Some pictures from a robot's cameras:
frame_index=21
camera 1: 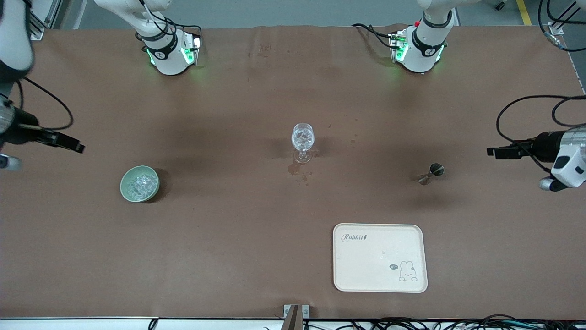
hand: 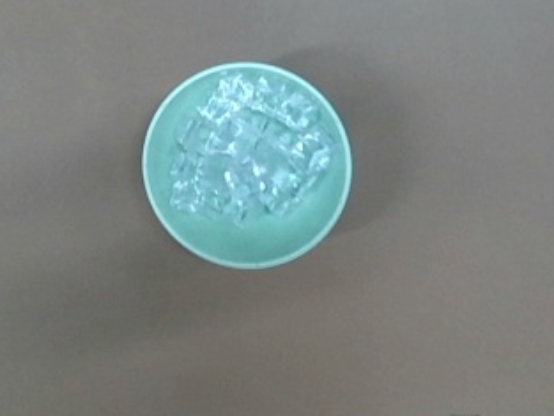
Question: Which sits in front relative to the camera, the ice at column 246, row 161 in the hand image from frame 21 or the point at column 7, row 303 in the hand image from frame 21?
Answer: The ice at column 246, row 161 in the hand image from frame 21

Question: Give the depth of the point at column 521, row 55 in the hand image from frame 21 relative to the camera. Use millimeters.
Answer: 456mm

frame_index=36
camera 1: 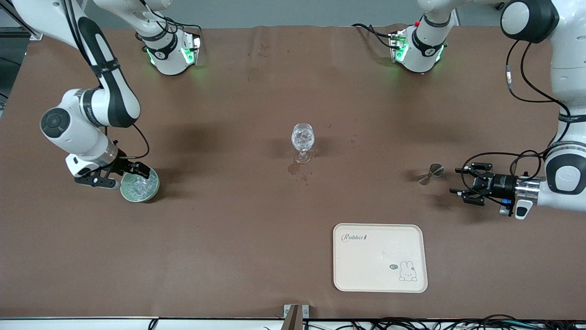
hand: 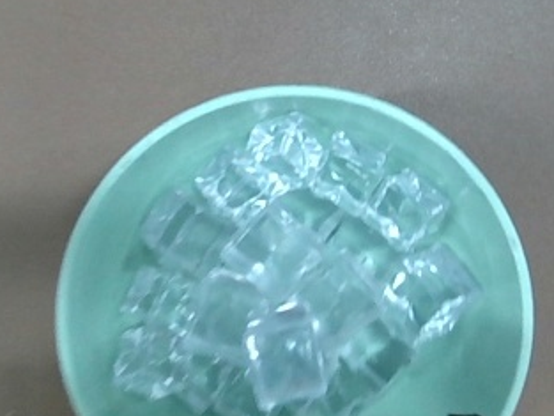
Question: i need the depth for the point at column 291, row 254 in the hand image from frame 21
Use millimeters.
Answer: 446mm

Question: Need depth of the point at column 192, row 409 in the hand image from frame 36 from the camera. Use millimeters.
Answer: 221mm

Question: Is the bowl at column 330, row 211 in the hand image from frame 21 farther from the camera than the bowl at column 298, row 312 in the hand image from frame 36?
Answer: Yes

